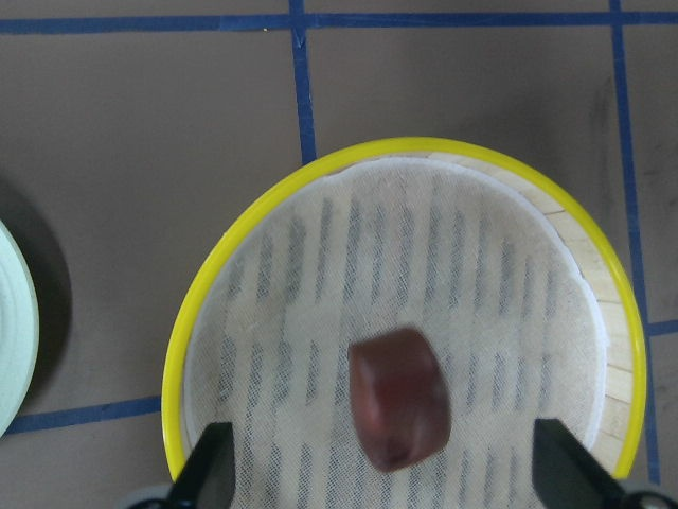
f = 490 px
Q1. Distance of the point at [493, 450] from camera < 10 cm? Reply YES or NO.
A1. NO

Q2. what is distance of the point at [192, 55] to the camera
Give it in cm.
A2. 31.4 cm, roughly.

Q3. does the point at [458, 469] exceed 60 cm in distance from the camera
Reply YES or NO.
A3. NO

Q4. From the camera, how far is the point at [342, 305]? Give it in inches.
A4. Looks like 10.2 in.

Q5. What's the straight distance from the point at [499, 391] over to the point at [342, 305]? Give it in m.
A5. Around 0.102 m, point to point.

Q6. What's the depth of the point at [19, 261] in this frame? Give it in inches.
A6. Somewhere near 10.7 in.

